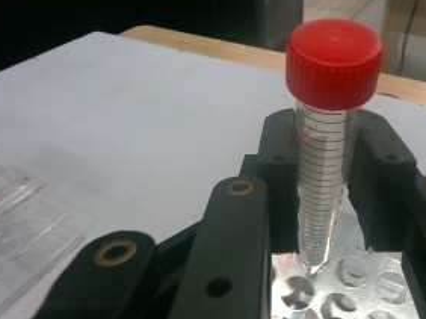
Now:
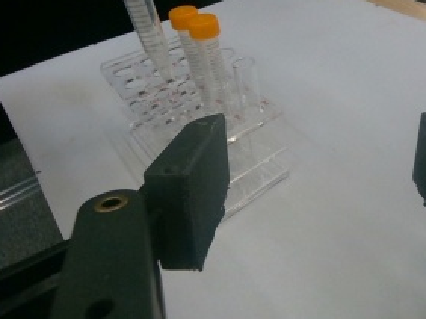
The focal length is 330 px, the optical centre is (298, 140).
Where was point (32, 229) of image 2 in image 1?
out of view
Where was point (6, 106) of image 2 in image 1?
out of view
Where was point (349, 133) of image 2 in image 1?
[148, 180]
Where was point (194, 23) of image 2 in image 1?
out of view
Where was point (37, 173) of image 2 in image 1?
out of view
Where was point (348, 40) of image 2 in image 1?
[151, 89]
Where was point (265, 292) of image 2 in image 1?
out of view
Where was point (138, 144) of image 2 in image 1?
out of view
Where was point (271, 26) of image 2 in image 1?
[70, 87]
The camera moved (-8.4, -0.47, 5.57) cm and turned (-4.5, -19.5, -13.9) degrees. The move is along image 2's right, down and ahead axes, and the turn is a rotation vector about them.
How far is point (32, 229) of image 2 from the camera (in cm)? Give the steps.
Same point in image 1: out of view, so can't triangulate
Depth ≈ 105.4 cm
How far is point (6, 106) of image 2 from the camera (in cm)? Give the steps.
Same point in image 1: out of view, so can't triangulate
Depth ≈ 36.4 cm
